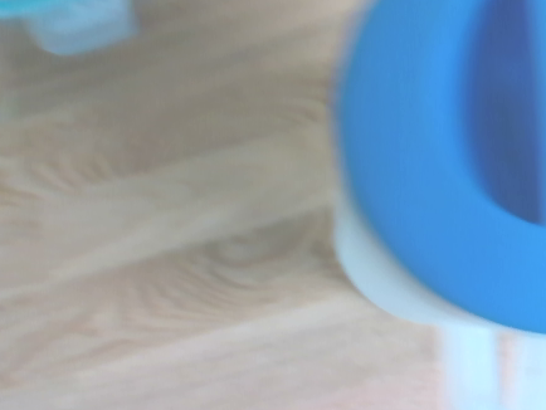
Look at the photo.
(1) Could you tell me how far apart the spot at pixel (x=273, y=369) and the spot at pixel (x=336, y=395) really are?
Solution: 3.7 cm.
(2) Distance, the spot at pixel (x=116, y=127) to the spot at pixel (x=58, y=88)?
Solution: 4.2 cm.
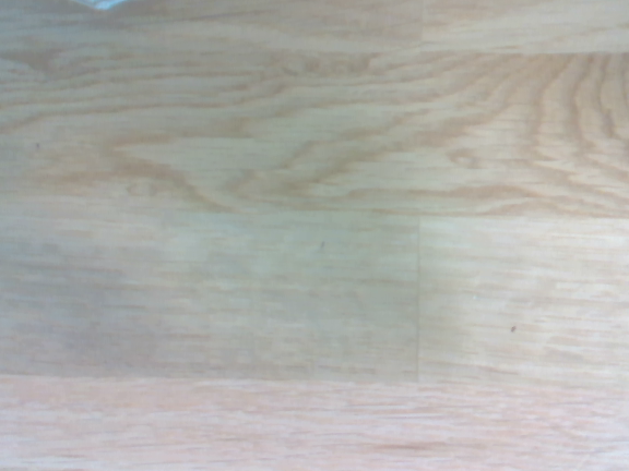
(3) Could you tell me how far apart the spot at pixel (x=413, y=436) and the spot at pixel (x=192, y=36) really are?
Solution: 13.9 cm.
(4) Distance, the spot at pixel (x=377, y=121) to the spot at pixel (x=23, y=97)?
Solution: 10.9 cm.
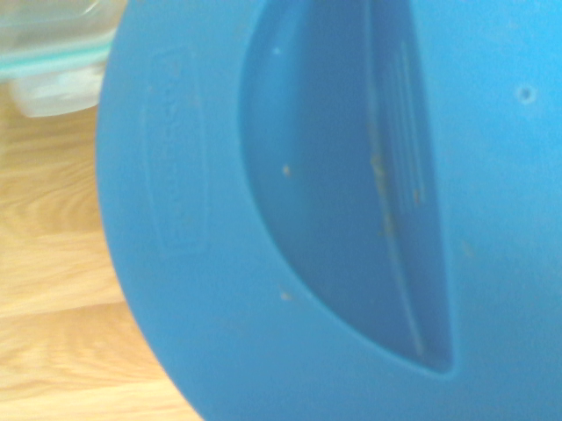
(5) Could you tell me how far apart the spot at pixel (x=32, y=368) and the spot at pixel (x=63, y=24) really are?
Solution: 21.0 cm.
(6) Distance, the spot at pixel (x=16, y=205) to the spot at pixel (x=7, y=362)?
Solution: 10.2 cm.
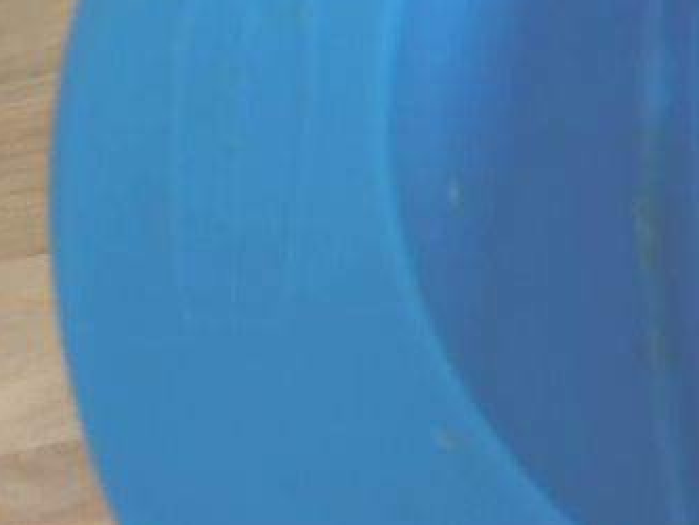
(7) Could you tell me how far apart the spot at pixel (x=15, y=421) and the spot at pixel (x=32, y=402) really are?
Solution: 0.6 cm.
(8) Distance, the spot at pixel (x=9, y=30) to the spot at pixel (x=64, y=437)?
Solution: 11.4 cm.
